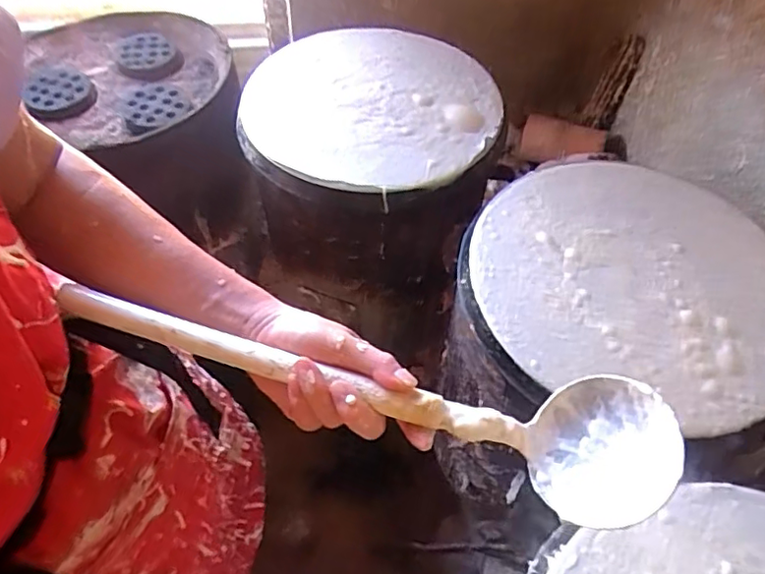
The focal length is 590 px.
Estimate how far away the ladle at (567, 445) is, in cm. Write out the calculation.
Endpoints: (62, 311), (675, 414)
Real size ≈ 41.1 cm
Apparent size = √((675 - 62)² + (414 - 311)²) = 622 px
Depth = focal length × real size / apparent size = 590 × 41.1 / 622 = 39.0 cm
